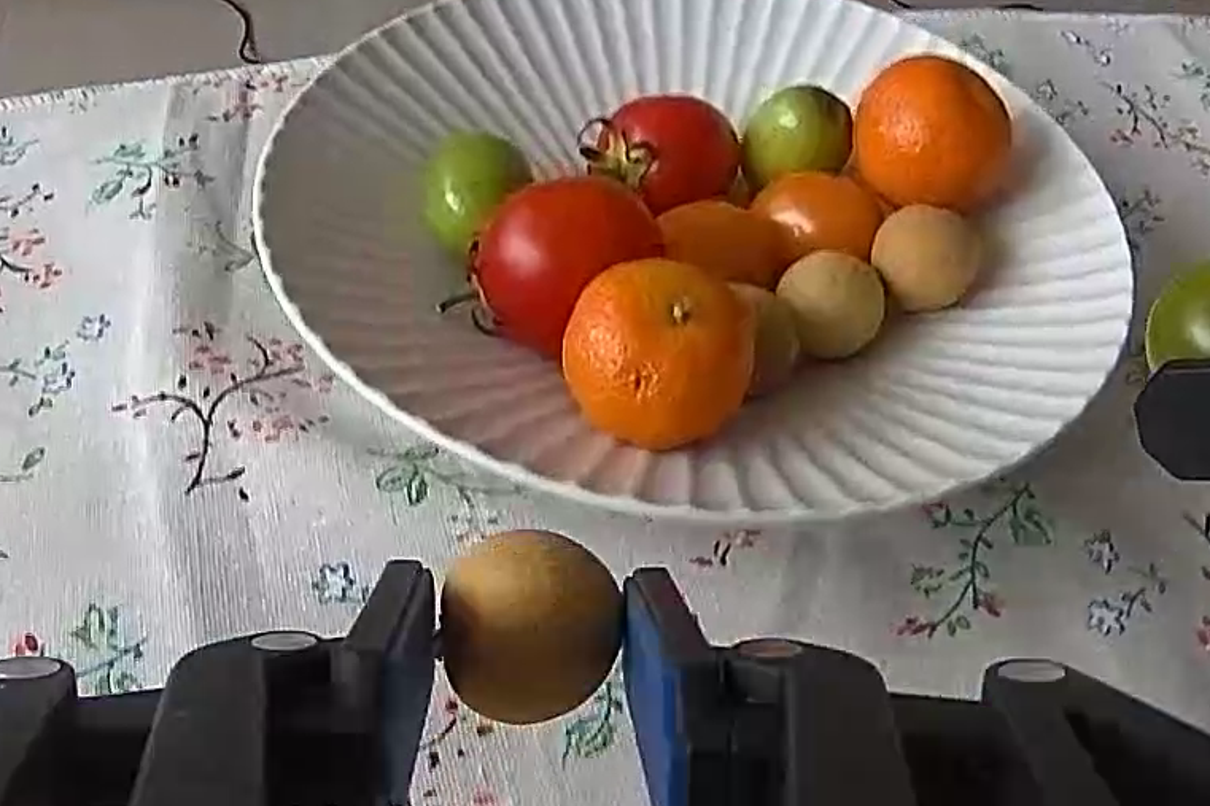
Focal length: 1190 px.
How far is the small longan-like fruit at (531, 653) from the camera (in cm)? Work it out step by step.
Physical span ≈ 2.4 cm
Edges: (531, 530), (531, 724)
Span in pixels = 724 − 530 = 194 px
Distance = focal length × physical span / span in pixels = 1190 × 2.4 / 194 = 14.7 cm
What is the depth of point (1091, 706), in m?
0.089
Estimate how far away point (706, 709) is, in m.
0.103
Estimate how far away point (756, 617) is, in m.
0.230
